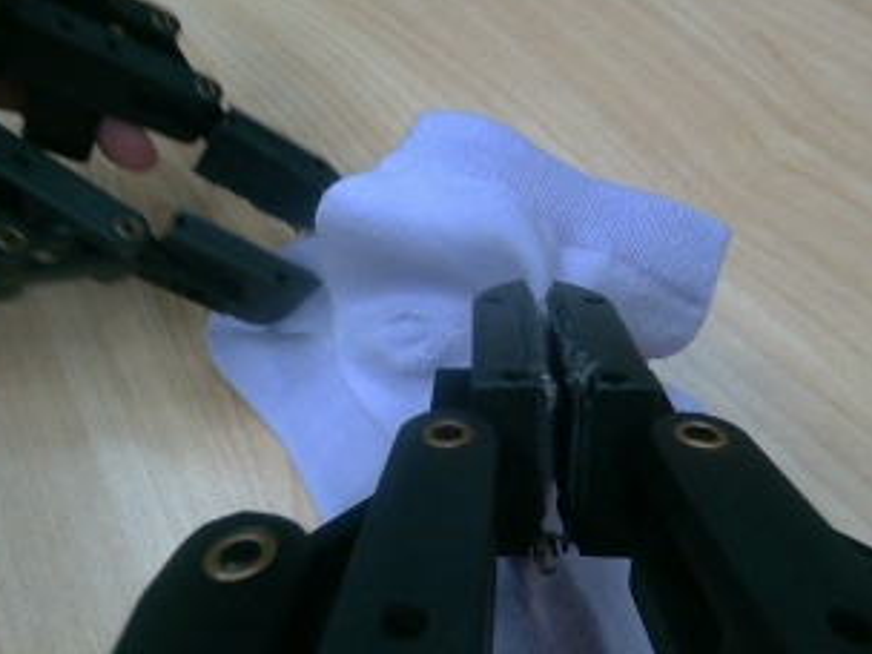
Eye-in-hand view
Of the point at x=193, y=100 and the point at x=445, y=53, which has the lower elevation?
The point at x=445, y=53
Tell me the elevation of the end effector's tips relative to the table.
6.0 centimetres
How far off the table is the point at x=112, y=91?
5.8 centimetres
